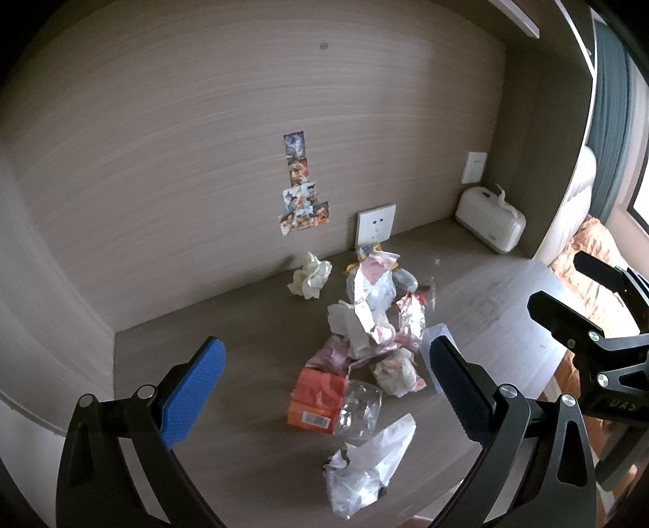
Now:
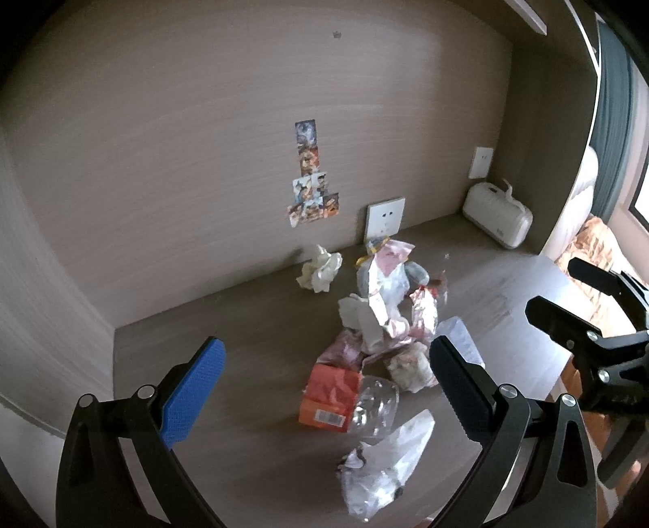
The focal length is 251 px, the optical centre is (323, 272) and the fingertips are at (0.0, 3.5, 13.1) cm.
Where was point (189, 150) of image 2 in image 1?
[182, 164]
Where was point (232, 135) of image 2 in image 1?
[222, 149]
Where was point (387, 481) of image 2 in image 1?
[370, 481]
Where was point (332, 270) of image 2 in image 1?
[321, 278]
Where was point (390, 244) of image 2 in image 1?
[375, 255]
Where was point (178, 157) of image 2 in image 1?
[172, 170]
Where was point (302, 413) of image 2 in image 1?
[290, 414]
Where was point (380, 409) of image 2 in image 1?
[365, 412]
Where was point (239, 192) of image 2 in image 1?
[231, 203]
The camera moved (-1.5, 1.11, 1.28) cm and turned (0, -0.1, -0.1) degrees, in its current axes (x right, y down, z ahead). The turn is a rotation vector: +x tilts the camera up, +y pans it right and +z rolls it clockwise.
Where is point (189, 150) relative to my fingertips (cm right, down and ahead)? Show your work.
Match in image 1: (182, 164)
Lens distortion: too large to triangulate
Depth by eye ≈ 23.7 cm
Right of the camera ≈ -15.8 cm
Down from the camera ≈ -14.2 cm
Offset = (right, down, depth) − fingertips = (-15.8, -14.2, 23.7) − (0.0, 3.5, 13.1) = (-15.8, -17.7, 10.6) cm
Between the fingers? no
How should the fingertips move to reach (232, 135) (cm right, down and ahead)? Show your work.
Match in image 1: (222, 149)
Lens distortion: too large to triangulate
Depth by eye ≈ 25.1 cm
Right of the camera ≈ -10.9 cm
Down from the camera ≈ -16.2 cm
Offset = (right, down, depth) − fingertips = (-10.9, -16.2, 25.1) − (0.0, 3.5, 13.1) = (-10.9, -19.7, 12.0) cm
Between the fingers? no
